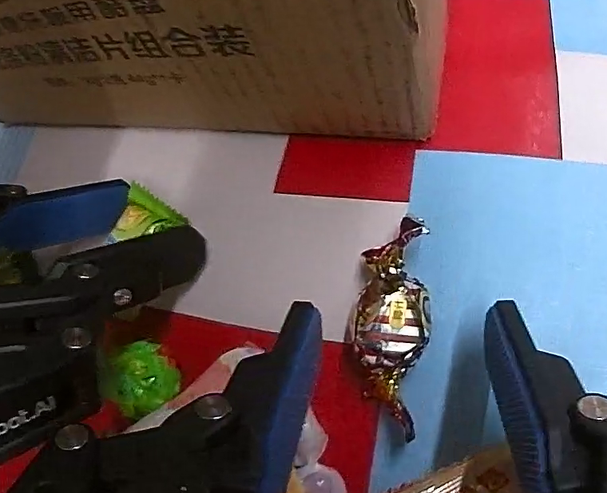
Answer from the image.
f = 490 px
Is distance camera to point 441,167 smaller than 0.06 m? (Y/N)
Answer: N
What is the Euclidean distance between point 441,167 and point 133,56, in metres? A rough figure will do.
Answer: 0.11
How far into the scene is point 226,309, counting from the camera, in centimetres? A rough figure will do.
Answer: 16
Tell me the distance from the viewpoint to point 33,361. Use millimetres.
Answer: 88
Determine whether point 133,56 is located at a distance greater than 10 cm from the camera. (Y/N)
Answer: Y
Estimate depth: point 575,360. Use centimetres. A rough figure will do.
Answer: 12
